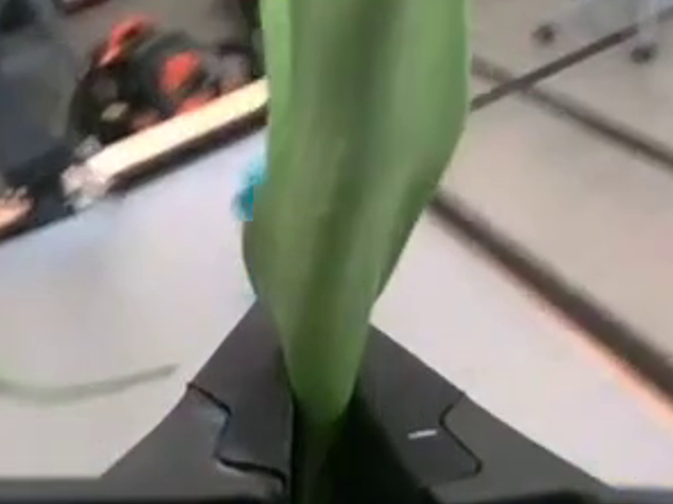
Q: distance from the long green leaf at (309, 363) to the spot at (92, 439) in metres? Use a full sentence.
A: Measured in 3D, the distance from the long green leaf at (309, 363) to the spot at (92, 439) is 0.621 m.
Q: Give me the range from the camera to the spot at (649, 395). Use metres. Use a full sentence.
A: The z-distance from the camera to the spot at (649, 395) is 0.586 m.
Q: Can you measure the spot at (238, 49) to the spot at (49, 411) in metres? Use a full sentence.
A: Taking depth into account, the spot at (238, 49) and the spot at (49, 411) are 2.009 m apart.
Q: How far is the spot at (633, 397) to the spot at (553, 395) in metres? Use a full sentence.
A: Measured point to point, the spot at (633, 397) and the spot at (553, 395) are 0.055 m apart.
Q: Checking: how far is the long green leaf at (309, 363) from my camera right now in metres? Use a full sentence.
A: The distance from the camera to the long green leaf at (309, 363) comes out to 0.079 m.
